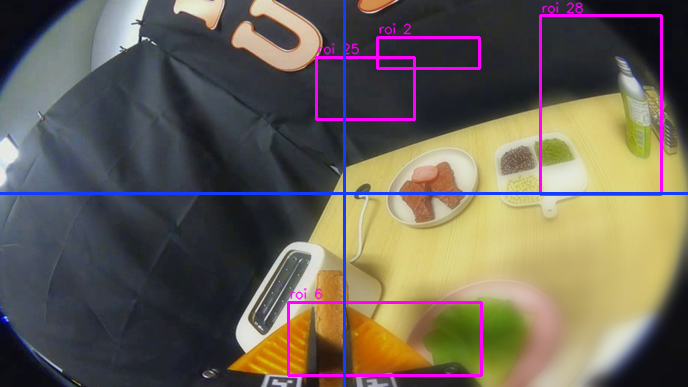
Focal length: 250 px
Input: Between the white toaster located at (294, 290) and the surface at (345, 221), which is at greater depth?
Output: surface at (345, 221)
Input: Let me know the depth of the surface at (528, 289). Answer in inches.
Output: 7.7
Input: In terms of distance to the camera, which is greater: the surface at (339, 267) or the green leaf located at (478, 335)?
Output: surface at (339, 267)
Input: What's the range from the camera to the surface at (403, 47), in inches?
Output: 20.1
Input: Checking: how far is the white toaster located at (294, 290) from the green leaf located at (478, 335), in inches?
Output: 9.4
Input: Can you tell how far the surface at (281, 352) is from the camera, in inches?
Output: 3.2
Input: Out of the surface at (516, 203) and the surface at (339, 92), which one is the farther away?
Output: surface at (339, 92)
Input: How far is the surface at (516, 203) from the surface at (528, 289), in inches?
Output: 6.4
